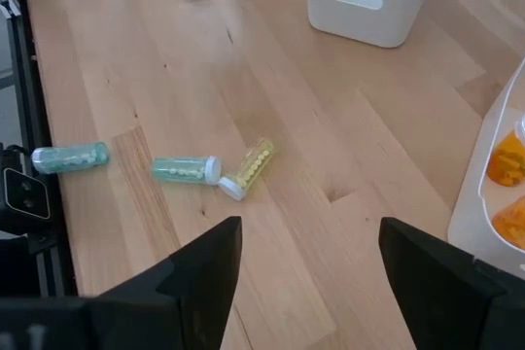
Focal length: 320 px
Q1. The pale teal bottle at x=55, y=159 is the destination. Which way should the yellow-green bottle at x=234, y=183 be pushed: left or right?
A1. Left.

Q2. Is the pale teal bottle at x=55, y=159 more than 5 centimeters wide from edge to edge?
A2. No.

